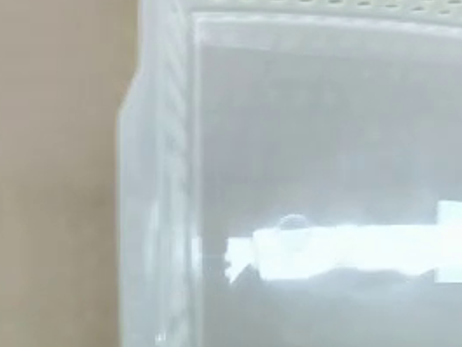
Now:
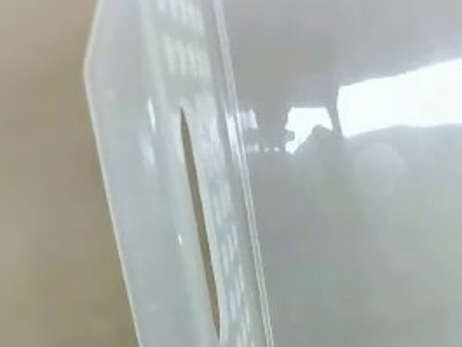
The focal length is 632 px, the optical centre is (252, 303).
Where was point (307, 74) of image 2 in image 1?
[252, 160]
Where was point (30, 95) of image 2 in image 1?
[52, 145]
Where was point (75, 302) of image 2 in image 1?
[57, 306]
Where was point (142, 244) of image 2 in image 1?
[134, 234]
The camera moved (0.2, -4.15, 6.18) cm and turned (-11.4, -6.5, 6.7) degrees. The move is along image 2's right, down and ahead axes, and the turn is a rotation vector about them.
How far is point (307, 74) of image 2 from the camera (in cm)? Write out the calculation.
Match in image 1: (252, 160)
Lens distortion: too large to triangulate
Depth ≈ 17.1 cm
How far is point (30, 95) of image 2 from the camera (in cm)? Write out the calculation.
Match in image 1: (52, 145)
Lens distortion: too large to triangulate
Depth ≈ 17.4 cm
